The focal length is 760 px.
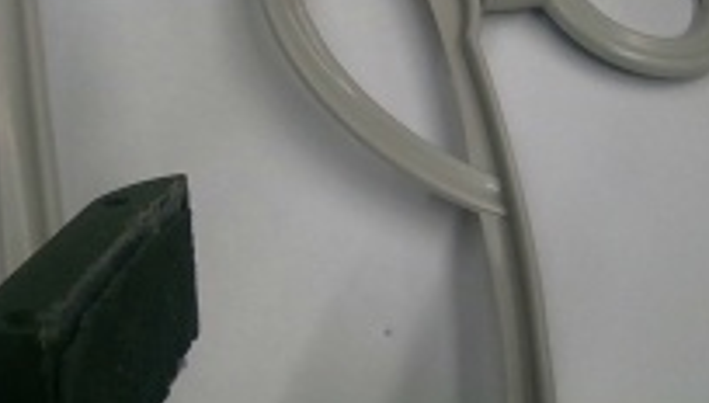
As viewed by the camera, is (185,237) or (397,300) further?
(397,300)

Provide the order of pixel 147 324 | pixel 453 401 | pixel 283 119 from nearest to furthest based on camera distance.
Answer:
pixel 147 324 → pixel 453 401 → pixel 283 119

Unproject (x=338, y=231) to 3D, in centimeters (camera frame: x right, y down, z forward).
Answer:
(-0.3, 0.6, 16.1)

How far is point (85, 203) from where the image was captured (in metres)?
0.157

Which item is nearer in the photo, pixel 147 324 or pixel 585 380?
pixel 147 324

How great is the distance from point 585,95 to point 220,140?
0.090 metres

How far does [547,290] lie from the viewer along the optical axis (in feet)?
0.527

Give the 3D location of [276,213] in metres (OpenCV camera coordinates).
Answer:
(-0.016, 0.002, 0.161)

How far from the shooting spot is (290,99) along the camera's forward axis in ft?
0.572

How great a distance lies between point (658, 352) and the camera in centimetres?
15.7

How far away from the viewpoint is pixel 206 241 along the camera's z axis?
0.156 m

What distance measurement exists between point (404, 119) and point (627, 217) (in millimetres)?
56

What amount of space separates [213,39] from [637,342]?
0.117 metres

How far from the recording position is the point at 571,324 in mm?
158

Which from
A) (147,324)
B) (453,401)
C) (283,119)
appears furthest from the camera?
(283,119)

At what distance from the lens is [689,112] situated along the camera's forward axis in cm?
18.8

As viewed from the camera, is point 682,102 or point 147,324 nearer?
point 147,324

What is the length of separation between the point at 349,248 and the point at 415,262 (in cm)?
1.4

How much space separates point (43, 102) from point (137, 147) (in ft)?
0.074

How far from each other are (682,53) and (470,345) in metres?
0.102

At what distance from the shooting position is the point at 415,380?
14.8cm

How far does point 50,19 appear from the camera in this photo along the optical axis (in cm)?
17.7

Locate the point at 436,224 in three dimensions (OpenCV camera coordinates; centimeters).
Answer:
(1.8, 0.5, 16.5)
